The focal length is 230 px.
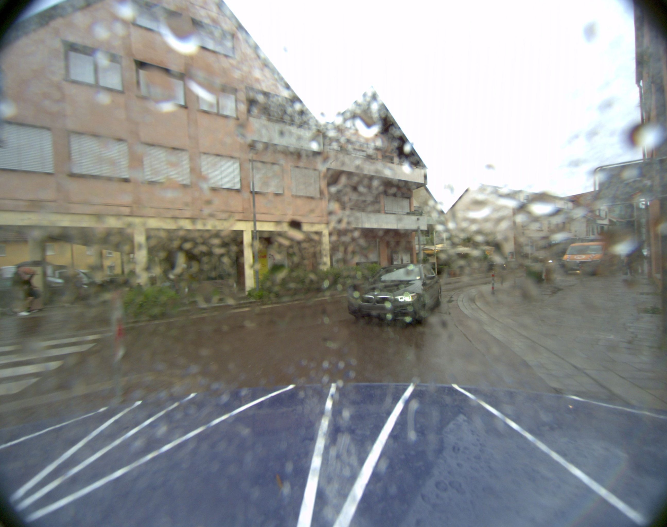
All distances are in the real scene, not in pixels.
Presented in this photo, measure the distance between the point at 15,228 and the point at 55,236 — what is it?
2.04m

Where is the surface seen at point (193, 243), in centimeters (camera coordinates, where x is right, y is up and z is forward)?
(-843, 137, 1402)

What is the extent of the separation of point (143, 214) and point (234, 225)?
325 centimetres

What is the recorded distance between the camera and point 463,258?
23.1 metres

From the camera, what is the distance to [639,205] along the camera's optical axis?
12.0 feet

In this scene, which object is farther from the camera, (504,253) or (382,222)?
(504,253)

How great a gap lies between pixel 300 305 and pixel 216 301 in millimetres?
3768

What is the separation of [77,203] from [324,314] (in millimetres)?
9509

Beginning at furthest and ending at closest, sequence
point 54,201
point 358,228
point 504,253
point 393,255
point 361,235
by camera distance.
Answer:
point 504,253 → point 393,255 → point 361,235 → point 358,228 → point 54,201

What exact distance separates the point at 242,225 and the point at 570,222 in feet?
144

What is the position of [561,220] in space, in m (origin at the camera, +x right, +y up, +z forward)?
(30.85, 6.12, 31.81)

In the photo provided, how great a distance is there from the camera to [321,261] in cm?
1277

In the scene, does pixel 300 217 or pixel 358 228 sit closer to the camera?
pixel 300 217

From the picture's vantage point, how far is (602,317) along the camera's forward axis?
6.07 metres

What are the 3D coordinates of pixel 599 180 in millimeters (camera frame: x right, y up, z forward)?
(4360, 1408, 3854)

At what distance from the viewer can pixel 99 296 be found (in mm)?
11586

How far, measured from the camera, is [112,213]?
339 inches

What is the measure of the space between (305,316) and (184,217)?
6672mm

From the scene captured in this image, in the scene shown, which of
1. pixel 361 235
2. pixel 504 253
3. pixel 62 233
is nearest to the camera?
pixel 62 233

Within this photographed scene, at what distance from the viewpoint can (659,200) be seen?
140 inches

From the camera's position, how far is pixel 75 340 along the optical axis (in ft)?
19.9

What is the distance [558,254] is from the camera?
2544cm

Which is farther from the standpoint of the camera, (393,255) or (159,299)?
(393,255)
